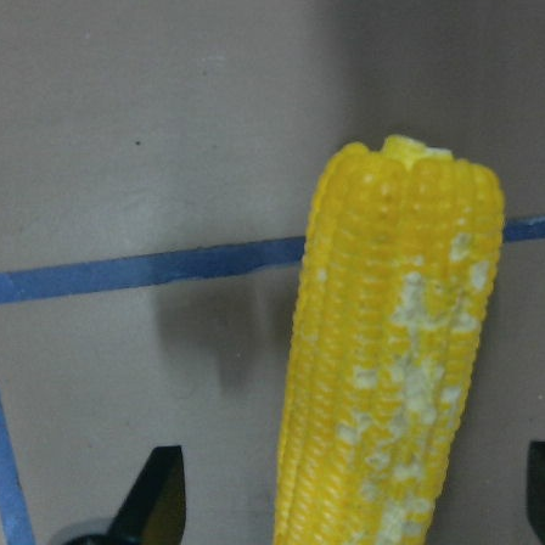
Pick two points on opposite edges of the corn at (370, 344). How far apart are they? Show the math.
Real span ≈ 4.8 cm
Edge pixels: (294, 333), (472, 360)
Span in pixels = sqrt((472 - 294)^2 + (360 - 333)^2) = 180 px
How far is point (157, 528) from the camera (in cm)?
12.1
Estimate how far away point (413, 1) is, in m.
0.167
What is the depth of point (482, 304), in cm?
14.4
